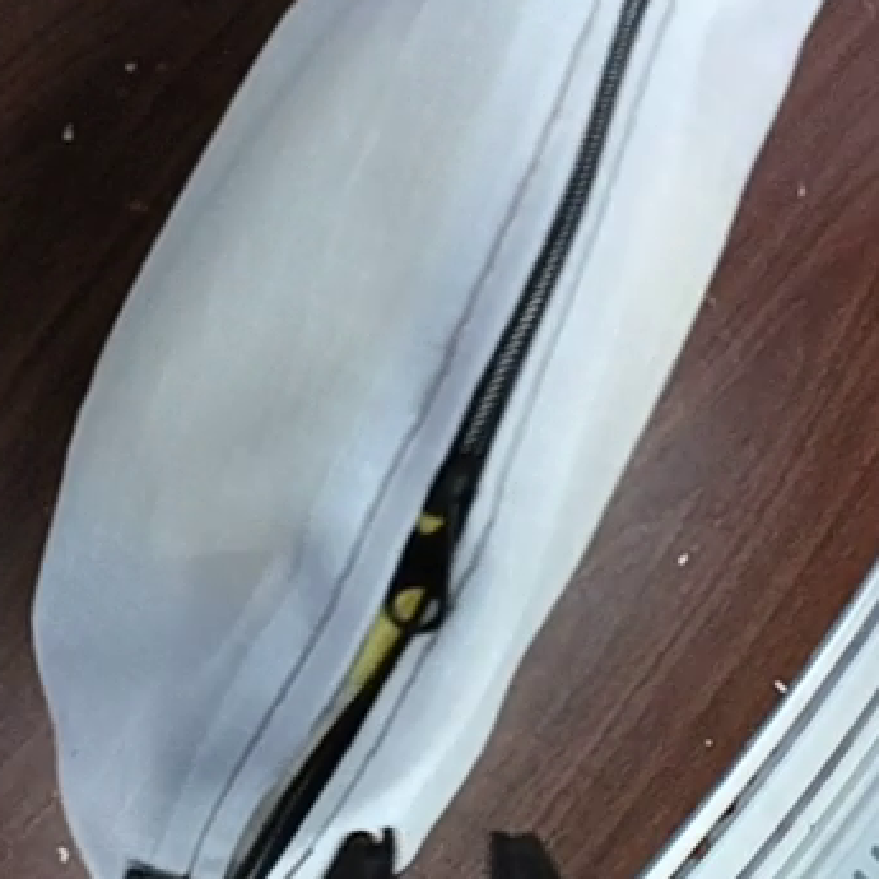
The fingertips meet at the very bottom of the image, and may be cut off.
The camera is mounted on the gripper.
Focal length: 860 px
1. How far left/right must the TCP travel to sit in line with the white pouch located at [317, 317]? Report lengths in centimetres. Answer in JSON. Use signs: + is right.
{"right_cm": -1.6}
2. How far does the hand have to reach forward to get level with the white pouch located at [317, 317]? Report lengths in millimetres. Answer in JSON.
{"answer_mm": 37}
